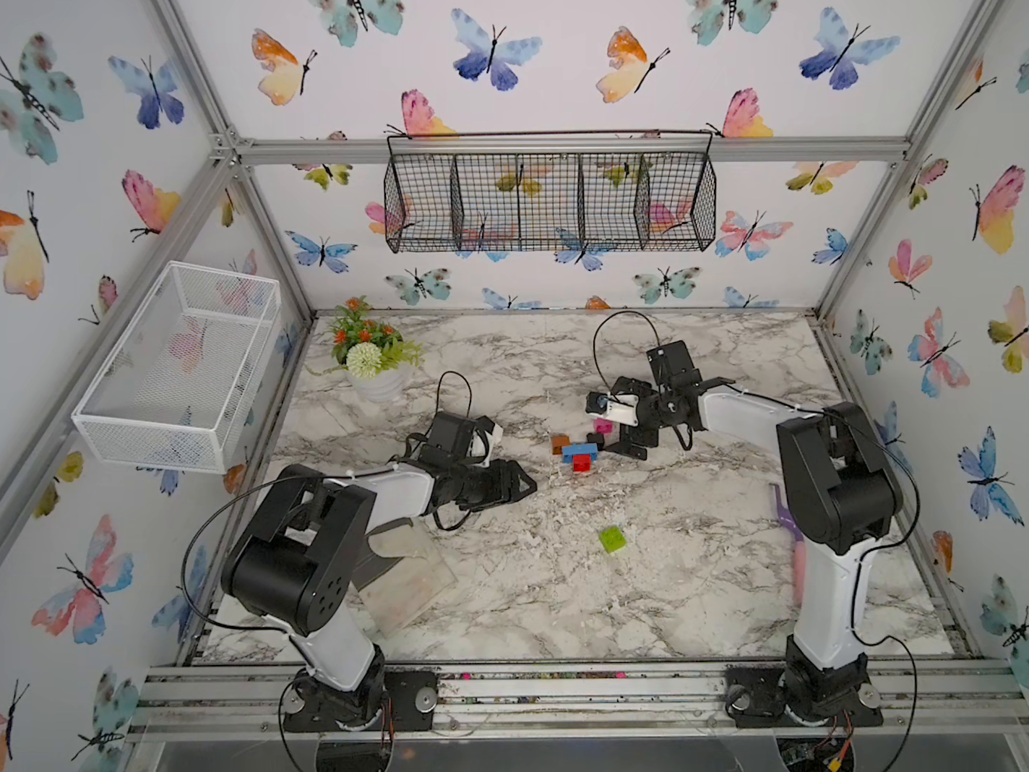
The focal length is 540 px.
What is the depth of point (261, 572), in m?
0.473
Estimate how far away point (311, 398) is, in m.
1.084
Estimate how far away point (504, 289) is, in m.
1.241
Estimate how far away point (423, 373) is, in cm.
112.6
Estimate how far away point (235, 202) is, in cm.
100.4
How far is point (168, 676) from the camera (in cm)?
78.2
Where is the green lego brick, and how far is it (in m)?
(613, 539), 0.892 m
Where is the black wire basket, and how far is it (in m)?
(472, 190), 0.999 m
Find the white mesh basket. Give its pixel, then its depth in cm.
(188, 359), 88.8 cm
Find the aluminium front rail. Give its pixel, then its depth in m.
(956, 697), 0.766 m
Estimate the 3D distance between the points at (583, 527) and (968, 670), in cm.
58.8
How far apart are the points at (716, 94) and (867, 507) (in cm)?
69.4
